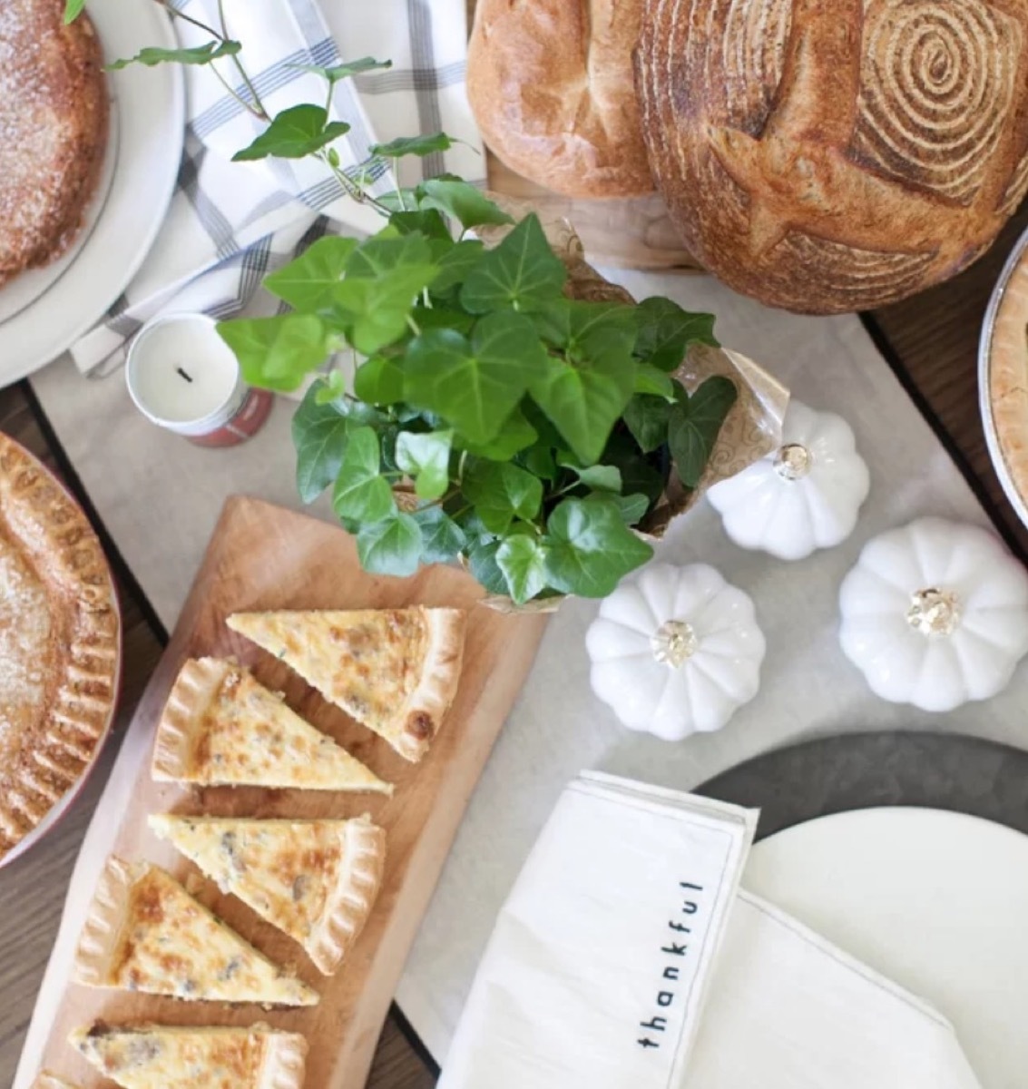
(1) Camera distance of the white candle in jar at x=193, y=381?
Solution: 91.6 centimeters
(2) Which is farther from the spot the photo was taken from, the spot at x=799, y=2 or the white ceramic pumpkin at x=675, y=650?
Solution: the white ceramic pumpkin at x=675, y=650
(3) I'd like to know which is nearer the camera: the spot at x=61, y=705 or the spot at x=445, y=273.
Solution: the spot at x=445, y=273
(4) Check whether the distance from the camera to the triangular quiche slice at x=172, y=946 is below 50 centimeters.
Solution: no
